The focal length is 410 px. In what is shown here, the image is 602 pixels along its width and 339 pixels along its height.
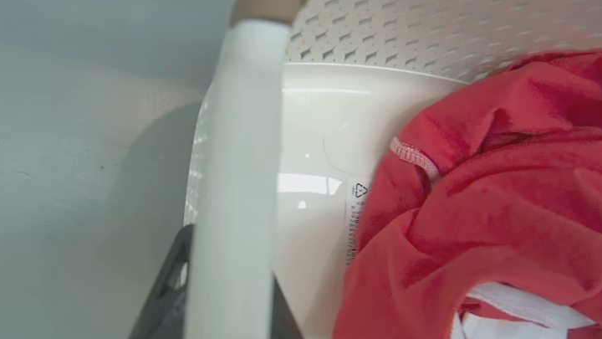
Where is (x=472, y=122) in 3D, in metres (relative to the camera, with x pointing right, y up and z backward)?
(0.078, 0.021, -0.213)

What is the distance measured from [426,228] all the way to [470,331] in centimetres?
4.8

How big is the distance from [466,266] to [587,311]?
5.5 cm

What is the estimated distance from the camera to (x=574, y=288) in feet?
0.57

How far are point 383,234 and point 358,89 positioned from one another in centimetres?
7.4

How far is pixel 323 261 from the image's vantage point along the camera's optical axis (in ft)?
0.70

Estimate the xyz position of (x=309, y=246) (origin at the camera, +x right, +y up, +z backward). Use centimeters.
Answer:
(0.5, -4.0, -21.2)

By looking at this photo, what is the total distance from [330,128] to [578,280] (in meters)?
0.12

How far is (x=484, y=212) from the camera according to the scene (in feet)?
0.63

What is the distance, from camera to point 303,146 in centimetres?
20.7

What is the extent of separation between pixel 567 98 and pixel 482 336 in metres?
0.12

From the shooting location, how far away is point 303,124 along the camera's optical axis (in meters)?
0.21

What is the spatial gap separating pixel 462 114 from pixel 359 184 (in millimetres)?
57

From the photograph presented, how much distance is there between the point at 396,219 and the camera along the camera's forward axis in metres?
0.20

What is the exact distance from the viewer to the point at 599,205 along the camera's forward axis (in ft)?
0.63

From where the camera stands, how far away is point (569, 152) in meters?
0.21

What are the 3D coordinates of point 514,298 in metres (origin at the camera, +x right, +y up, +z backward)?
(0.088, -0.054, -0.184)

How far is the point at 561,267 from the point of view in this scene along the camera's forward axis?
177 mm
